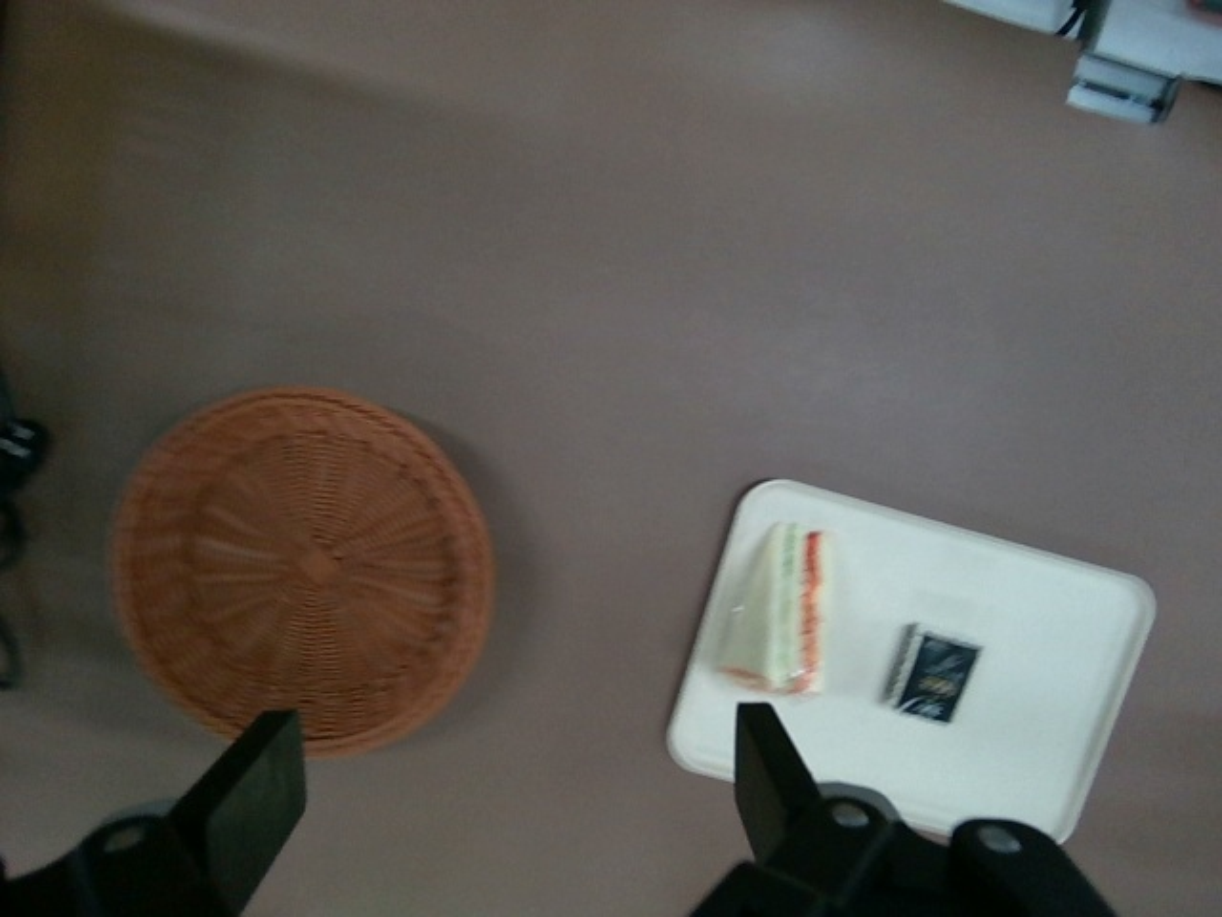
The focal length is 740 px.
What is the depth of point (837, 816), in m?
0.10
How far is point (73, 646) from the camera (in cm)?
62.5
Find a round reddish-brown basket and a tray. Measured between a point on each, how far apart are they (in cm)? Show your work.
Round reddish-brown basket: pixel (302, 553), depth ≈ 60.6 cm
Tray: pixel (1058, 625), depth ≈ 63.8 cm
Offset in the image plane ≈ 64.4 cm
Depth offset = 63.8 − 60.6 = 3.2 cm
Total distance = √(offset in the image plane² + depth offset²) = √(64.4² + 3.2²) = 64.5 cm
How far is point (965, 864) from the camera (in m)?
0.10
